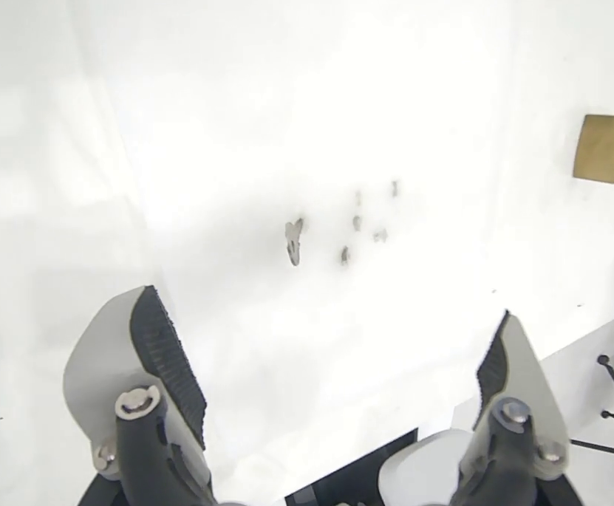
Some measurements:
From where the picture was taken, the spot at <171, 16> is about 14 centimeters away.
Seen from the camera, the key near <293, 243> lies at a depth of 18 centimeters.
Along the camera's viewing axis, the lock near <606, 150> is 23 centimeters out.
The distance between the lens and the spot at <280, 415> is 22 centimeters.
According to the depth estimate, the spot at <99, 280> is 16 centimeters from the camera.
